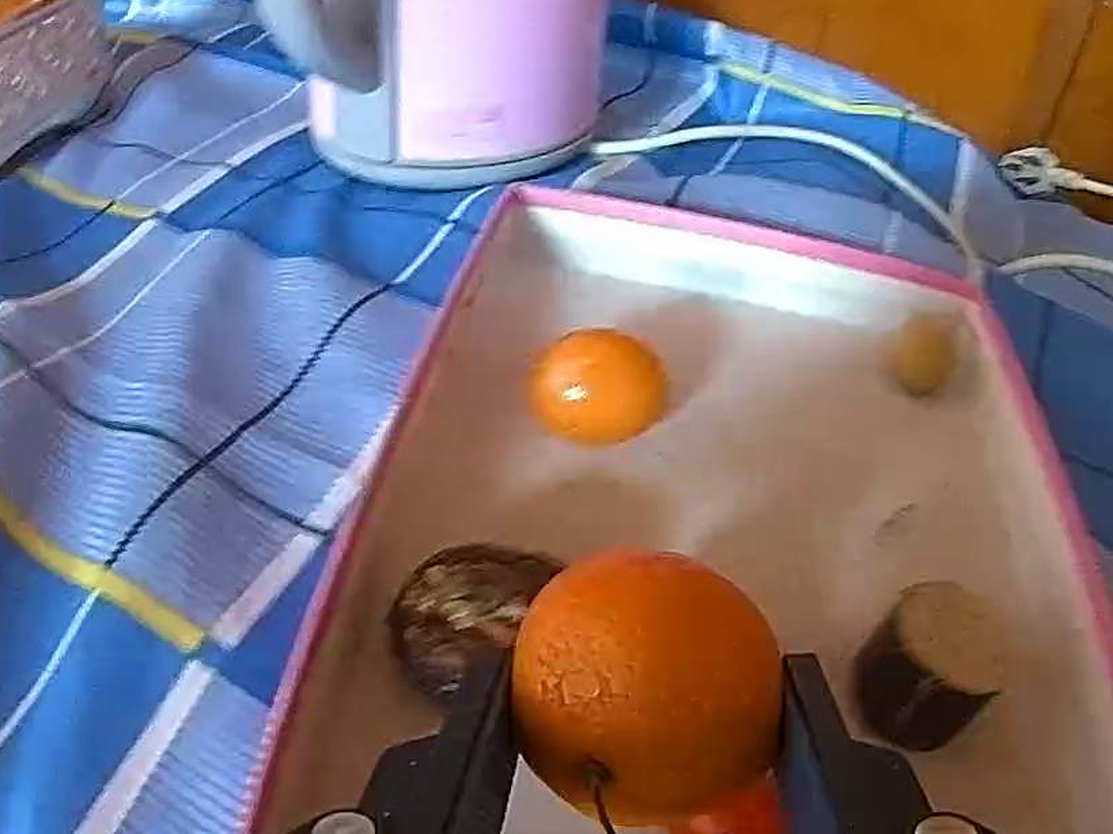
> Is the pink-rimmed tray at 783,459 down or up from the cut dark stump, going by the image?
up
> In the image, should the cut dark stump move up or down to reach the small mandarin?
up
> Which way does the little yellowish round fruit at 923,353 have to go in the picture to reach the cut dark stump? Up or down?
down
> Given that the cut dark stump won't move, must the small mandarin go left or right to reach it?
right
